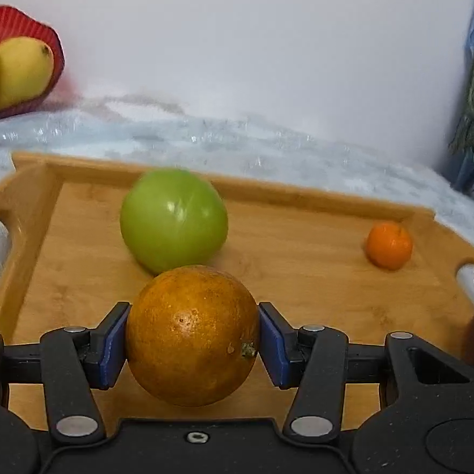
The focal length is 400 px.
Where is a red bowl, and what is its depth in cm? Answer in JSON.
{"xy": [0, 23], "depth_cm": 47.0}
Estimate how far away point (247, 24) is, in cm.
56.7
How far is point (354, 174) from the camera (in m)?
0.47
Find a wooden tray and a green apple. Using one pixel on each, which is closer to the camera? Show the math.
Wooden tray: at (295, 241), depth ≈ 29.0 cm
Green apple: at (173, 212), depth ≈ 20.7 cm
Depths: 20.7 < 29.0
Closer to the camera: green apple
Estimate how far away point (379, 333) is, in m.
0.23
